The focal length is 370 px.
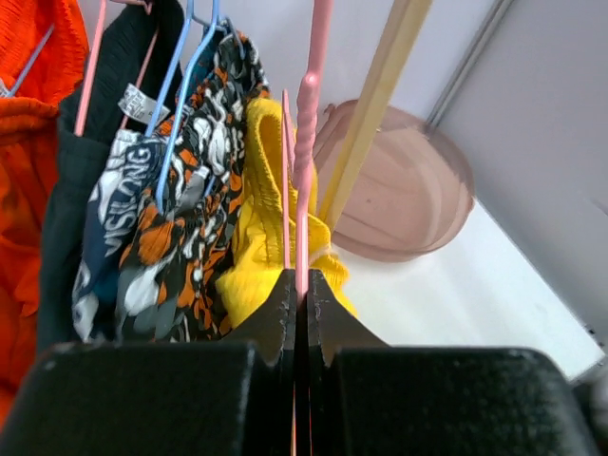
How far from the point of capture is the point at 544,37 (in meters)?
0.757

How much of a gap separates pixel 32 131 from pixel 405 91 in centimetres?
82.7

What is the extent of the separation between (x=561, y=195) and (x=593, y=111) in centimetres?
18.1

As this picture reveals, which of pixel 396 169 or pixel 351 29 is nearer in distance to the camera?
pixel 351 29

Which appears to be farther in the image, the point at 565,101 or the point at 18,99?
the point at 565,101

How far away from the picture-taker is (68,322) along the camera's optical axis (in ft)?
0.767

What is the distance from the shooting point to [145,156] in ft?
0.829

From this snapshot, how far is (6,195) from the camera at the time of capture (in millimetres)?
287

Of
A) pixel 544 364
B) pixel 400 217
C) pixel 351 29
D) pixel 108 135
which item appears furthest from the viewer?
pixel 400 217

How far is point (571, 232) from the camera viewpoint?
0.803 m

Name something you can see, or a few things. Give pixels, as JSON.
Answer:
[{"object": "pink hanger", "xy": [306, 105]}]

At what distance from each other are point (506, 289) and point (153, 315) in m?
0.782

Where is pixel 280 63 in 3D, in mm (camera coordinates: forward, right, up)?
(702, -47, 318)

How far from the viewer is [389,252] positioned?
2.356ft

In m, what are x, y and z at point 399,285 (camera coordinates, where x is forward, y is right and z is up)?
(0.737, 0.190, -0.114)

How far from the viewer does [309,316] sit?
0.093 meters

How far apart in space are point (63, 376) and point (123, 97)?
1.274ft

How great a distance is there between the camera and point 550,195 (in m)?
0.827
